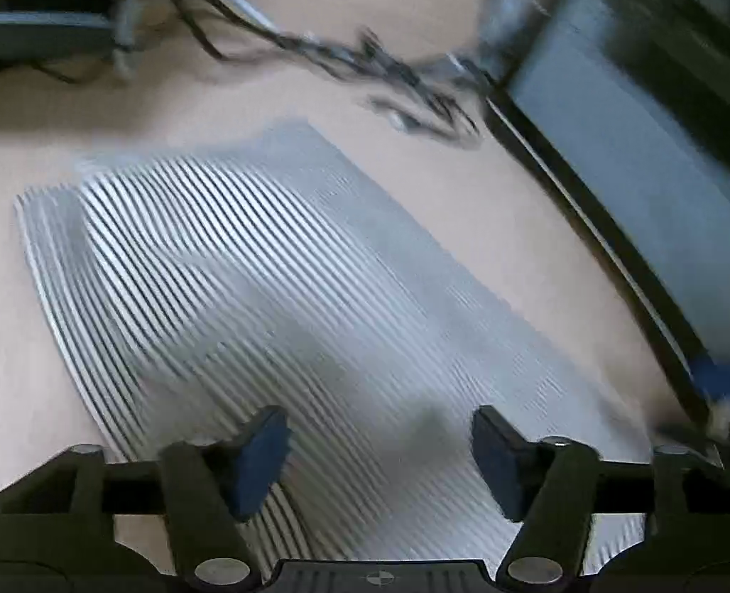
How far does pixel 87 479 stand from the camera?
0.262 ft

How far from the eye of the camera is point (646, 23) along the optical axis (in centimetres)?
33.7

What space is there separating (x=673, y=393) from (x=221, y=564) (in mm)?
377

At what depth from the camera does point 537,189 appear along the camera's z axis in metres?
0.45

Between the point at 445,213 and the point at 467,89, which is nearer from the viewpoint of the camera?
the point at 445,213

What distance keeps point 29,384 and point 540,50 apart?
47.0 cm

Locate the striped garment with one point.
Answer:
(263, 288)

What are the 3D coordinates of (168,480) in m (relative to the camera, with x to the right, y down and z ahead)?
(-0.033, 0.031, 0.081)

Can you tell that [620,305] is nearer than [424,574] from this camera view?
No

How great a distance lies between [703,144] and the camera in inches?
12.27

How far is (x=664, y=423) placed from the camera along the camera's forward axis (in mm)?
319

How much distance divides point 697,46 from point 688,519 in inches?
15.02

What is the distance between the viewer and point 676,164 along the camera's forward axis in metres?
0.33

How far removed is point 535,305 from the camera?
34.2cm

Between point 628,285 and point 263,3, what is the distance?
1.295 ft

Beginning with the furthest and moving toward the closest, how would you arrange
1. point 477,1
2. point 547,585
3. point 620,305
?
point 477,1 > point 620,305 > point 547,585

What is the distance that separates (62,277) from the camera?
20.8 centimetres

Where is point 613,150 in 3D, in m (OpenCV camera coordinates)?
(0.199, -0.117, 0.381)
